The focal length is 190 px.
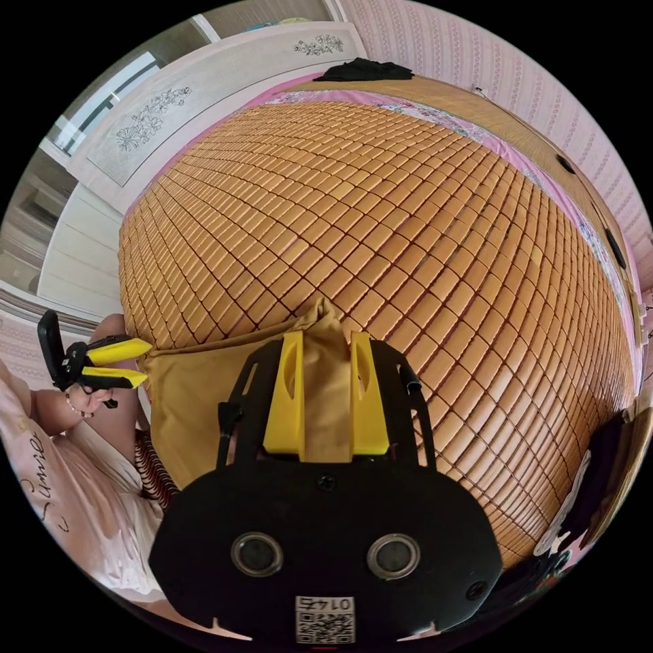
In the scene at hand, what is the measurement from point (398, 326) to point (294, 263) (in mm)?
127

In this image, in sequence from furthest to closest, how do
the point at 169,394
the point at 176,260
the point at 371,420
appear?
the point at 176,260, the point at 169,394, the point at 371,420

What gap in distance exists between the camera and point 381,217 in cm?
19.0

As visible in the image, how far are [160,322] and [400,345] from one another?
0.328 m

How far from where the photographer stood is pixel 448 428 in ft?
0.460

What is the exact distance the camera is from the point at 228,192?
248mm

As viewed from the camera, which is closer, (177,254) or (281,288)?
(281,288)

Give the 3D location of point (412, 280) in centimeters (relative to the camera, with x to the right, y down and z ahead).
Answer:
(8.2, -5.2, 17.2)

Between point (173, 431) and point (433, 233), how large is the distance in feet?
1.347

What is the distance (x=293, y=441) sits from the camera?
0.060m

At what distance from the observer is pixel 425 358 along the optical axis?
0.157 meters

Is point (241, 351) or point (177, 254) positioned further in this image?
point (177, 254)

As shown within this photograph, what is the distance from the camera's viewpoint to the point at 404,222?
0.606ft

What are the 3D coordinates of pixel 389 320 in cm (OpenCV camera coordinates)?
(5.6, -1.3, 17.0)

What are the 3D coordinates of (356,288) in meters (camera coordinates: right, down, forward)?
(0.026, -0.044, 0.181)

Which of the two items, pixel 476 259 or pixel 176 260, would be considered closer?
pixel 476 259

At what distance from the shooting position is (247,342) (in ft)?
0.615

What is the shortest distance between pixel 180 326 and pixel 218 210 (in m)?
0.195

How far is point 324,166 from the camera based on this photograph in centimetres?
22.1

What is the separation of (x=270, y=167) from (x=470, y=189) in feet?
1.035

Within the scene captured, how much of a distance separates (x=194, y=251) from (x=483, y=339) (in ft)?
1.266

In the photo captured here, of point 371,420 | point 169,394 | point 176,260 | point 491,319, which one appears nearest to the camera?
point 371,420

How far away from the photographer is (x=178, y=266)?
0.773 feet
